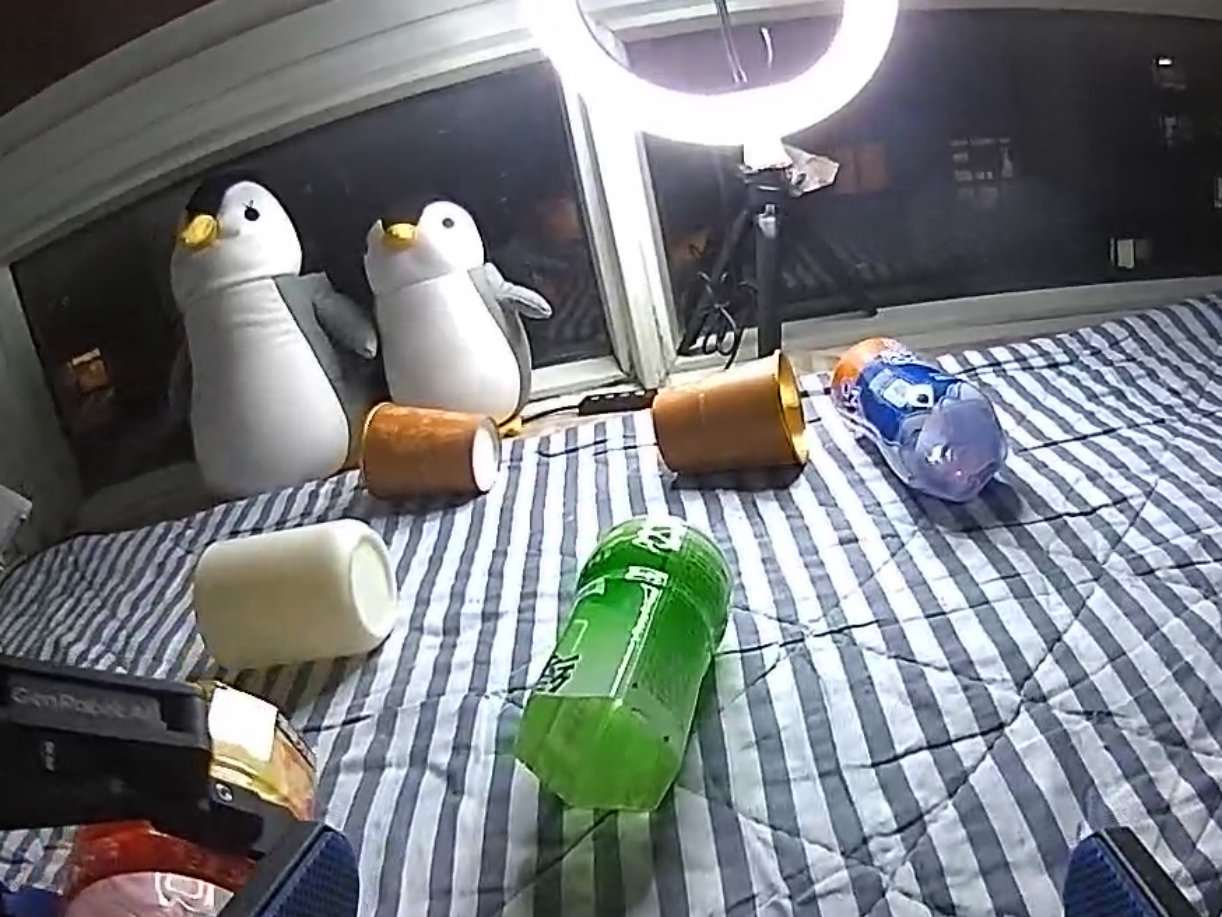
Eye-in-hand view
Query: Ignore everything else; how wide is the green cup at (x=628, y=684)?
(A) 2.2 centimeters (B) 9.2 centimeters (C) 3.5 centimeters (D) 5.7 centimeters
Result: (D) 5.7 centimeters
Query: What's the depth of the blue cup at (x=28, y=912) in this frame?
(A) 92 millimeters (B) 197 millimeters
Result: (B) 197 millimeters
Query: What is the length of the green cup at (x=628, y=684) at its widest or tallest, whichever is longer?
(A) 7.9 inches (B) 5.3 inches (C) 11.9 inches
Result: (B) 5.3 inches
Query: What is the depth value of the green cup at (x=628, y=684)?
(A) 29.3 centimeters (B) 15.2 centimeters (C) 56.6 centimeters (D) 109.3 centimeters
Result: (A) 29.3 centimeters
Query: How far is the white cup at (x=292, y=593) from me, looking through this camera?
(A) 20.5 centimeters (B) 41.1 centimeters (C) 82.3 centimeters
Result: (B) 41.1 centimeters
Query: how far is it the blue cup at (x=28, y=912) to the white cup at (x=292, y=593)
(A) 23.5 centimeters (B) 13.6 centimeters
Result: (A) 23.5 centimeters
